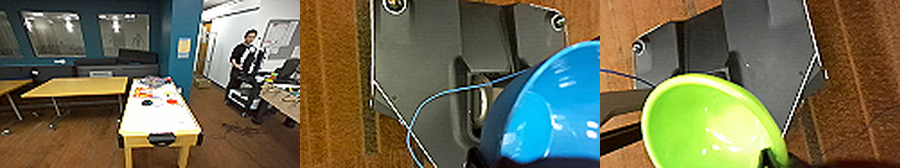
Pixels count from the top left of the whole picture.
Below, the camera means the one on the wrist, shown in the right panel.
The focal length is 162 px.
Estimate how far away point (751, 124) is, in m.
0.15
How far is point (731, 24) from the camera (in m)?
0.48
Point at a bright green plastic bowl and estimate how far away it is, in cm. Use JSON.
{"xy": [707, 126], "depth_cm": 16.1}
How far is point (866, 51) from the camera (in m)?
0.61
